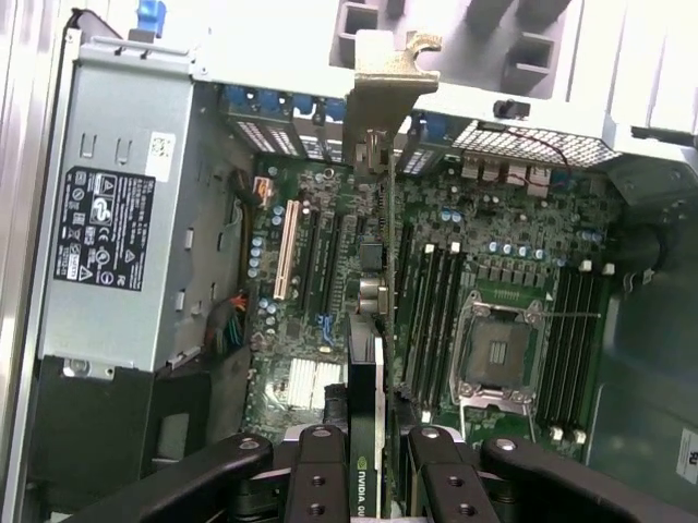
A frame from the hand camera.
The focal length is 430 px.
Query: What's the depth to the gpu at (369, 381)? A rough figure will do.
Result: 131 mm
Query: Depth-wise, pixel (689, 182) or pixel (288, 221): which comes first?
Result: pixel (689, 182)
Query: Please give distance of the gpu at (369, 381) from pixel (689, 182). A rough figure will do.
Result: 250 mm
